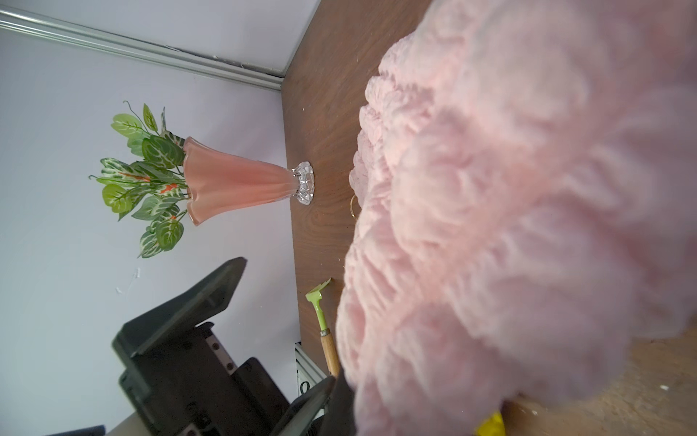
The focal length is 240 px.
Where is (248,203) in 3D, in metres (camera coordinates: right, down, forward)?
(-0.216, -0.028, 0.506)

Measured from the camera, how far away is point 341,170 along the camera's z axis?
43.7 centimetres

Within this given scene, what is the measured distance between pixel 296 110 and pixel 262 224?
0.31m

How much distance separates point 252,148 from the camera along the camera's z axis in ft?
2.28

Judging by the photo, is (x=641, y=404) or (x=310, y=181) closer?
(x=641, y=404)

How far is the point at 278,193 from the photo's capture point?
21.54 inches

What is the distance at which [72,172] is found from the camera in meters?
0.52

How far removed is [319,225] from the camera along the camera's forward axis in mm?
531

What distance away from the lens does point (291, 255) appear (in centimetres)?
73.7

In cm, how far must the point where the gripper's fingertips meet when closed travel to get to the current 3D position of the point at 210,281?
11.6

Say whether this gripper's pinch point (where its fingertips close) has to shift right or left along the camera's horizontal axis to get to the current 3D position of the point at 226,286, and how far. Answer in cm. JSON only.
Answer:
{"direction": "left", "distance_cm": 8.9}

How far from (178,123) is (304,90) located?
0.33 metres

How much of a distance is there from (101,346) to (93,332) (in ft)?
0.11

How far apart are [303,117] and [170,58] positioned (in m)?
0.34

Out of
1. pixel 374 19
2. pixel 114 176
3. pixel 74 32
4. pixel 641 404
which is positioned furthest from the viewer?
pixel 74 32

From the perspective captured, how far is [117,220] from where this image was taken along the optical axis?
1.793 feet

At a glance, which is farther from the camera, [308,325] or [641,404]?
[308,325]

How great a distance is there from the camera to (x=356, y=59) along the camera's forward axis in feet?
1.28

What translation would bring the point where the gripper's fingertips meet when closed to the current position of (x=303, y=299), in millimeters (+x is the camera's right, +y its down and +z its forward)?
(-134, 155, 562)

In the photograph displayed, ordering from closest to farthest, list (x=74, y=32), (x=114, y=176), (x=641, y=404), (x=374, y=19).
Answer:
(x=641, y=404), (x=374, y=19), (x=114, y=176), (x=74, y=32)

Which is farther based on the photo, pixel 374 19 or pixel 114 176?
pixel 114 176

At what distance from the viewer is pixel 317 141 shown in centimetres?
52.6

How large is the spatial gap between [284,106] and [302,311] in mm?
558

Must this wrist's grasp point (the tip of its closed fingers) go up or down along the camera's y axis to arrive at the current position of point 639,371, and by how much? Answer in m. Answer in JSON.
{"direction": "down", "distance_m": 0.032}

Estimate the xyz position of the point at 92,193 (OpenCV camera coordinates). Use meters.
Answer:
(-0.568, -0.049, 0.529)

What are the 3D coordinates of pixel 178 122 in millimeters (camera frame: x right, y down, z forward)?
(-439, -223, 609)

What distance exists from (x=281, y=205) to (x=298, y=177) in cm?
17.9
